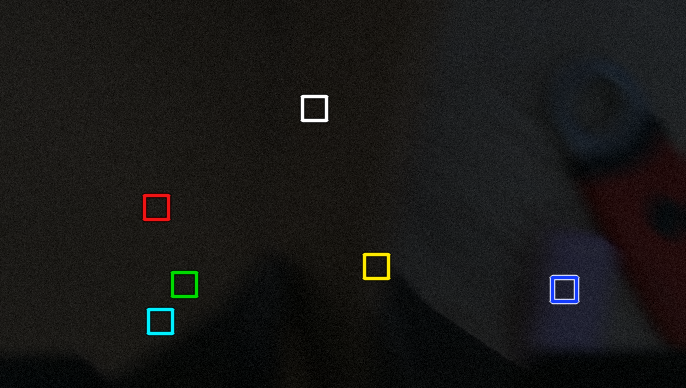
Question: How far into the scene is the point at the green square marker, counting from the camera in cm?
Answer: I'd estimate 19.5 cm.

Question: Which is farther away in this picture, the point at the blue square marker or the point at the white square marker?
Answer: The point at the blue square marker is further away.

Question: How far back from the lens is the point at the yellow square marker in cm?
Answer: Somewhere near 12.1 cm.

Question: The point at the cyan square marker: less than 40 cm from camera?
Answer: Yep

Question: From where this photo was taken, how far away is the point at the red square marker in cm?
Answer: It's roughly 19.0 cm from the lens.

